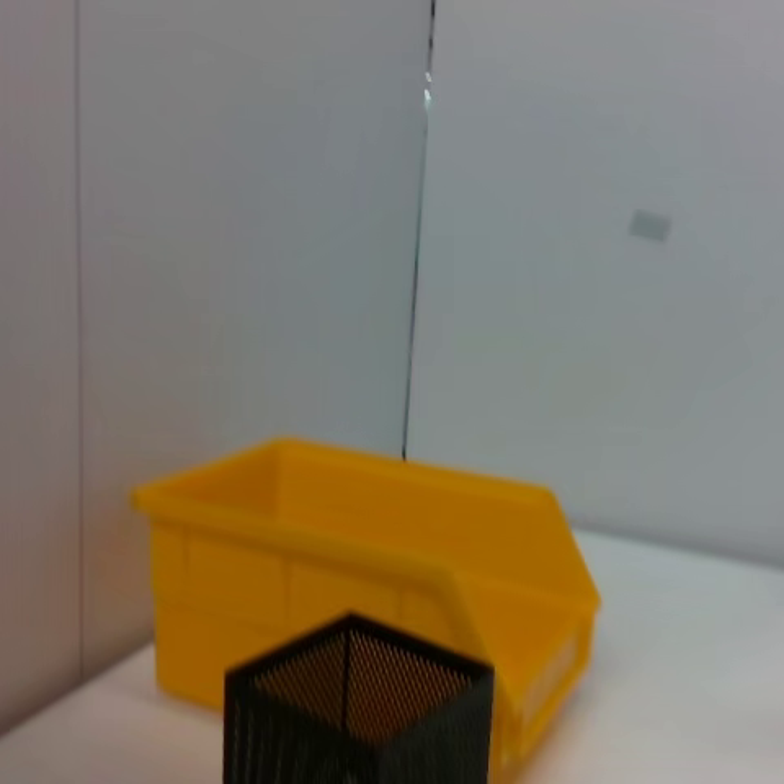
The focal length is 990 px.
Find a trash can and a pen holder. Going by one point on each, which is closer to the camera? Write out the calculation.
Trash can: pixel (371, 547), depth ≈ 46.5 cm
Pen holder: pixel (356, 704), depth ≈ 40.9 cm
Depths: 40.9 < 46.5
Closer: pen holder
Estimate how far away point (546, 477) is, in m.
0.87
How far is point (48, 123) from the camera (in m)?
0.49
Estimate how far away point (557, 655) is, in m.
0.49
